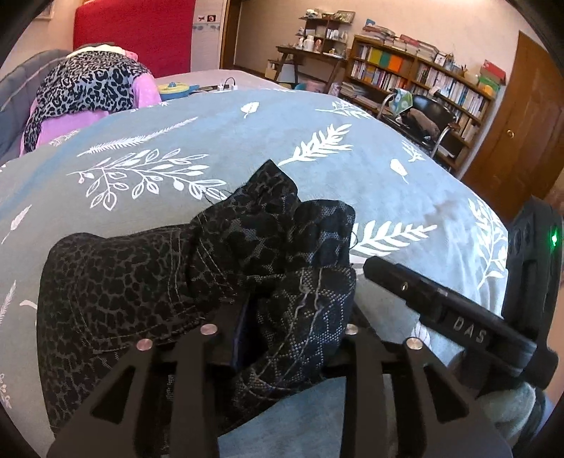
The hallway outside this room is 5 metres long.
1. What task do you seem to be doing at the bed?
Handling or folding clothing
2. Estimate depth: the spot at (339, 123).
20.5 inches
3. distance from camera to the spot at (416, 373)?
1.9 inches
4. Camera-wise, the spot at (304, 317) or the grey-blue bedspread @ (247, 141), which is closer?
the spot at (304, 317)
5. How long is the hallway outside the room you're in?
The hallway is 5 metres long.
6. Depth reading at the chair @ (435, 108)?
42.6 inches
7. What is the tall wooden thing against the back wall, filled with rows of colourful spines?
A bookshelf
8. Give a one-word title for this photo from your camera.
Laundry
